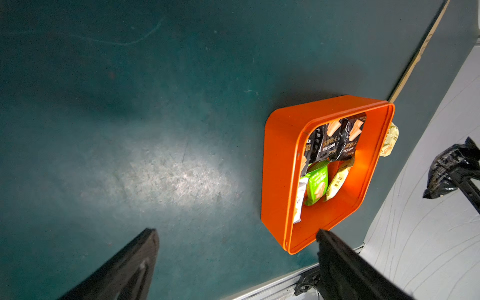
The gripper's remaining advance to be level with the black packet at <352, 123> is sixteen centimetres.
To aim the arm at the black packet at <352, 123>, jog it sixteen centimetres to the right and one centimetre up.
